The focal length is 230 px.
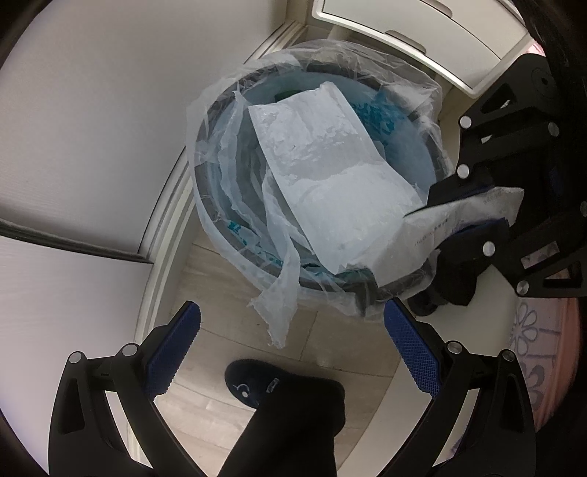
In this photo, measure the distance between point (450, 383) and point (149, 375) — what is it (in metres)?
0.100

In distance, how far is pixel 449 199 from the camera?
0.097 m

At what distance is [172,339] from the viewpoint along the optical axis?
0.077 metres

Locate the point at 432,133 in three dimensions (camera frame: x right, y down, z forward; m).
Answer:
(0.149, -0.112, 0.184)

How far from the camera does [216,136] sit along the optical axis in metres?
0.201

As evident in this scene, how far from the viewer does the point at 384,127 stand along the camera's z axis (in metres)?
0.221

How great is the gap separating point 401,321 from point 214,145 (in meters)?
0.211

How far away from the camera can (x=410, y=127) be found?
200 millimetres

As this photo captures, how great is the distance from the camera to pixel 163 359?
0.221 ft

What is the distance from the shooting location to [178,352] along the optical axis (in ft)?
0.261

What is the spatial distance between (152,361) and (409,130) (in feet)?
0.918

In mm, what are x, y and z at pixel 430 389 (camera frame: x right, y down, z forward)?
(53, 57, 60)

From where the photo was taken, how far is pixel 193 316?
98mm

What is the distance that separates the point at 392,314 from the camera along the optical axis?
0.100m

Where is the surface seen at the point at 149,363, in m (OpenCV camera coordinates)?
(-0.049, 0.043, 0.059)
